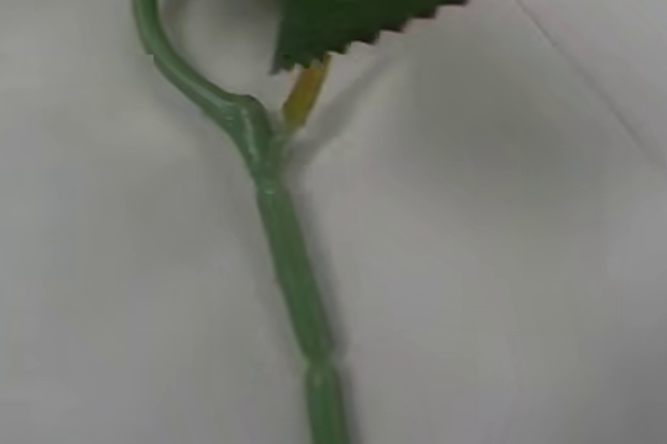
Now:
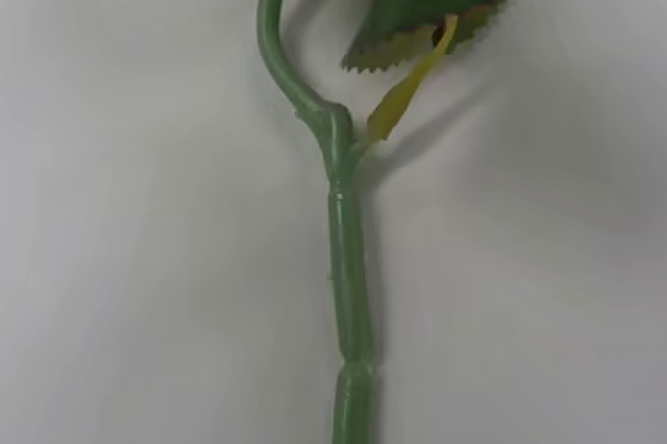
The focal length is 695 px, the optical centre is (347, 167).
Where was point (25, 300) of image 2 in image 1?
out of view
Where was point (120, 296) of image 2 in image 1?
out of view
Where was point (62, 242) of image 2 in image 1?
out of view
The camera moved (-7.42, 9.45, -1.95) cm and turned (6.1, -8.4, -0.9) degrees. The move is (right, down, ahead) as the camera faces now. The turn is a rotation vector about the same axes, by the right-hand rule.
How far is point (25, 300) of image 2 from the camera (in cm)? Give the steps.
Match in image 1: out of view, so can't triangulate
Depth ≈ 12.3 cm
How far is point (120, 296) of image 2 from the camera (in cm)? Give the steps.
Match in image 1: out of view, so can't triangulate
Depth ≈ 12.1 cm
